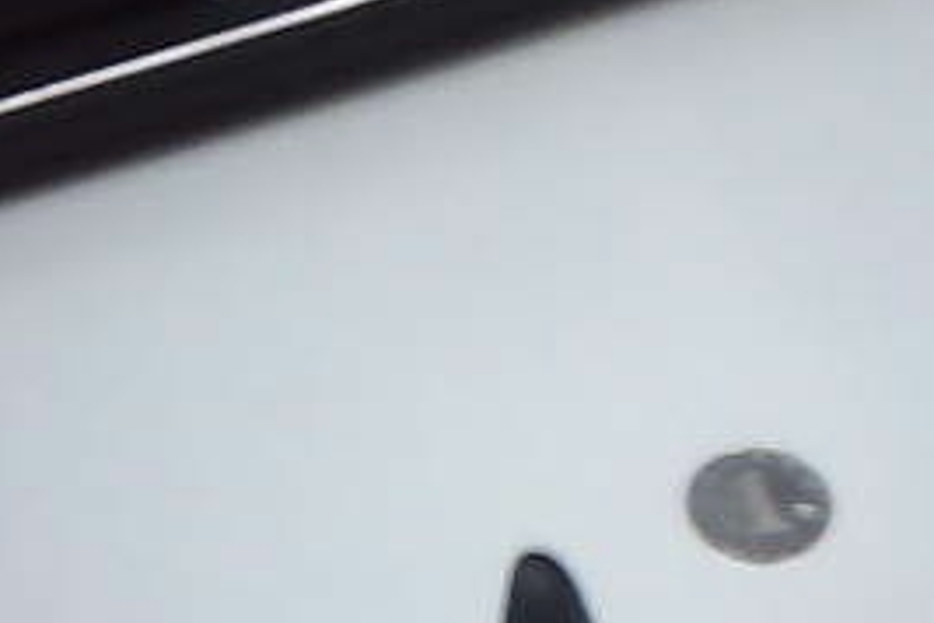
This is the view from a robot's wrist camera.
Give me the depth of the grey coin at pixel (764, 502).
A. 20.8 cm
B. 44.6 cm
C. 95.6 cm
A
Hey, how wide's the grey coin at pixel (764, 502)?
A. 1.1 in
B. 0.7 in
B
